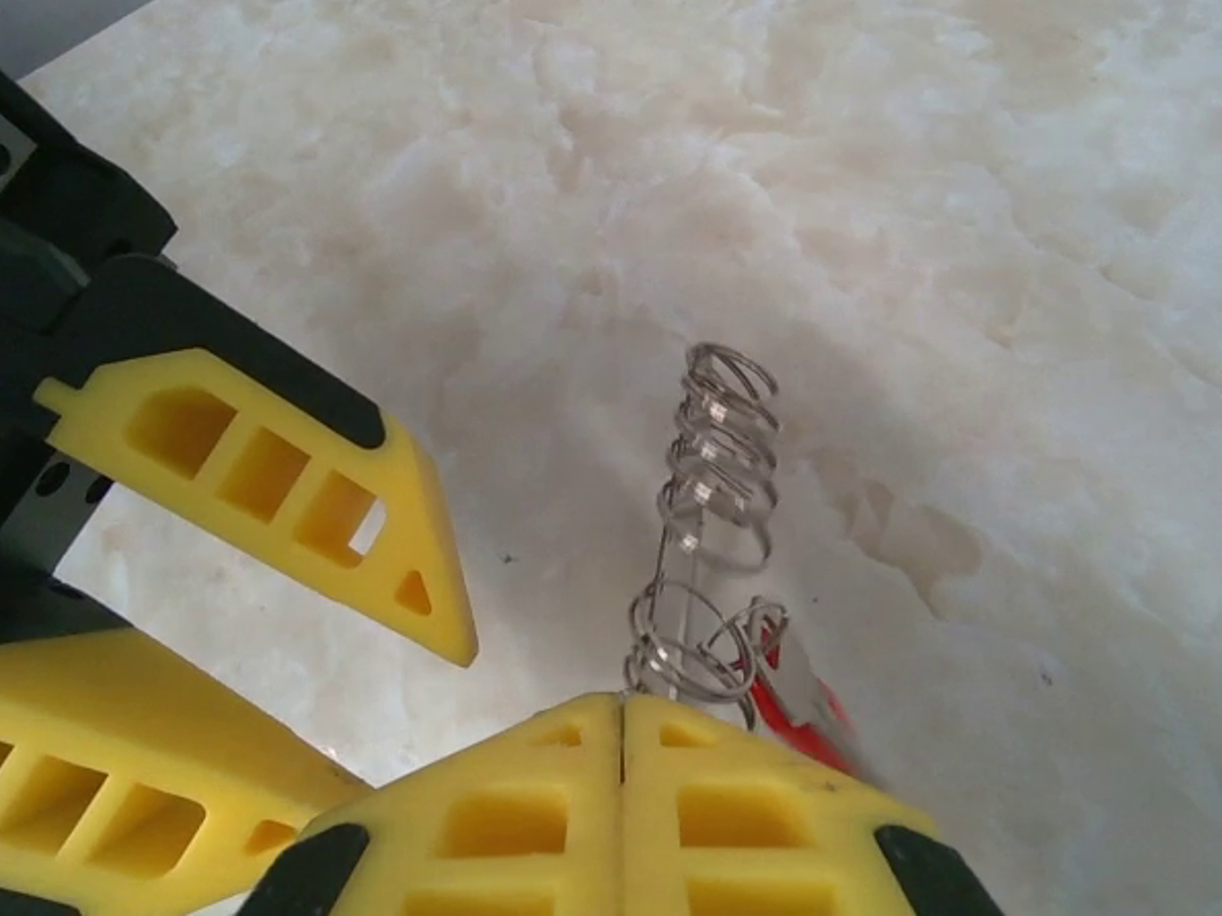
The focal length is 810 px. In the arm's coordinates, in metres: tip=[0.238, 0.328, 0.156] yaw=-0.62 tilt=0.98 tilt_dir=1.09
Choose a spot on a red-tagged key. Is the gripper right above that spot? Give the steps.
Red-tagged key: at (795, 693)
Going straight down, the gripper lands at: (735, 824)
Offset right in the image ≈ 0.019 m
Offset up in the image ≈ 0.033 m
Image right, in the arm's axes = (cos(yaw), sin(yaw)) = (cos(-0.62), sin(-0.62)) = (0.814, -0.581)
Image up, in the arm's axes = (-sin(yaw), cos(yaw)) = (0.581, 0.814)
Move = offset right · image right + offset up · image up = 0.019 · (0.814, -0.581) + 0.033 · (0.581, 0.814) = (0.035, 0.016) m
Target = tip + move = (0.238, 0.328) + (0.035, 0.016) = (0.273, 0.344) m
Distance to move = √(0.035² + 0.016²) = 0.038 m
Lined up (within 0.02 m)? 0.038 ≥ 0.02, so no
